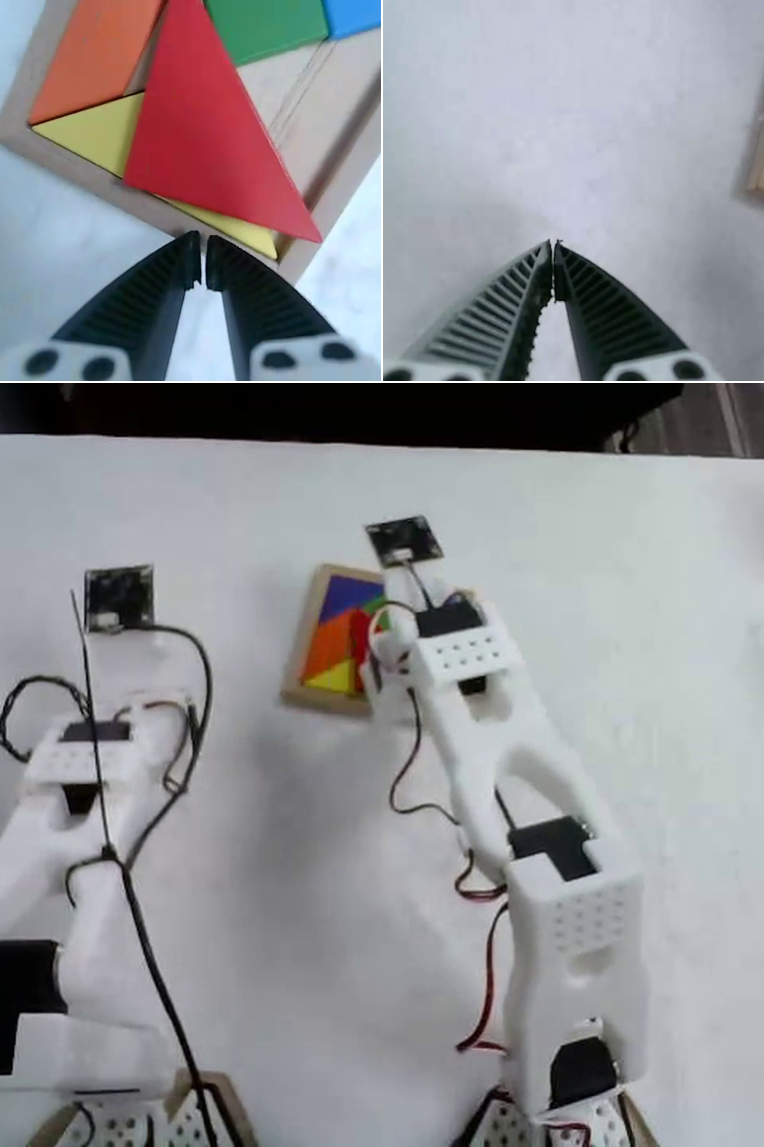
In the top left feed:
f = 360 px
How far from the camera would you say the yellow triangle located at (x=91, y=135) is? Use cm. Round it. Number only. 13
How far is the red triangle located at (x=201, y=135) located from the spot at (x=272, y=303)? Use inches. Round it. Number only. 2
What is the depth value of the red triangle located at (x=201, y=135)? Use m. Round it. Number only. 0.12
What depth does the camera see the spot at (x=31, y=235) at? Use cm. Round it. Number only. 14
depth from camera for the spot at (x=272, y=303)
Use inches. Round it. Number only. 4
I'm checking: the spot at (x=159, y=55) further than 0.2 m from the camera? No
